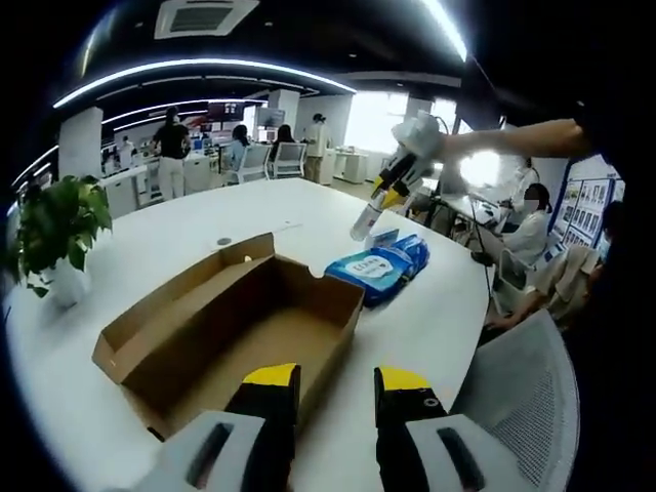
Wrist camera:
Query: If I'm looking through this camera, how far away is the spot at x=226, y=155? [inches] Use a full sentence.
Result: In this image, the depth of the spot at x=226, y=155 is roughly 81.0 inches.
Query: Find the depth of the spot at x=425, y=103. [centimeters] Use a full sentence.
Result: The distance between the lens and the spot at x=425, y=103 is 319.2 centimeters.
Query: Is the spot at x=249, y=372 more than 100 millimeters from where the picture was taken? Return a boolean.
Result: True
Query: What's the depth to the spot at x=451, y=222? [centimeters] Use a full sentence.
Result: The distance between the lens and the spot at x=451, y=222 is 183.8 centimeters.
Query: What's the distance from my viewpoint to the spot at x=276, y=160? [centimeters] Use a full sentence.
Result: Relative to the camera, the spot at x=276, y=160 sits at a depth of 256.0 centimeters.
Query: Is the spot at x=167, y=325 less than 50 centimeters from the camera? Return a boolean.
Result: True
